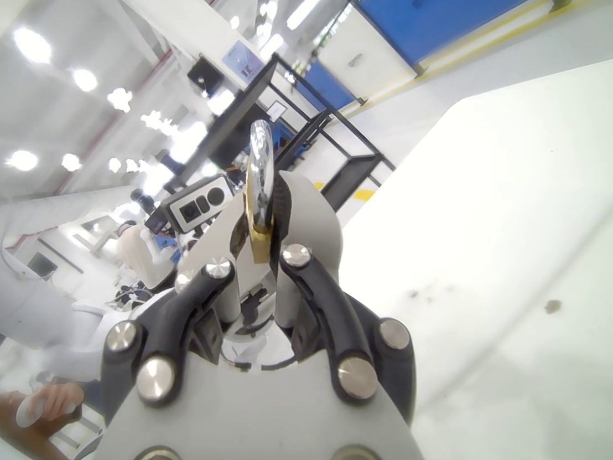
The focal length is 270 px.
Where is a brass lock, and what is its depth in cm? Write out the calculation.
Location: (258, 243)
Endpoints: (243, 191), (272, 191)
Apparent span = 272 - 243 = 29 px
Actual span: about 1.2 cm
Distance from the camera = focal length * actual span / apparent span = 270 * 1.2 / 29 = 11.2 cm
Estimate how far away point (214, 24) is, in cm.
287.3
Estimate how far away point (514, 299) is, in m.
0.240
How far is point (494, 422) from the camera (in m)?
0.191
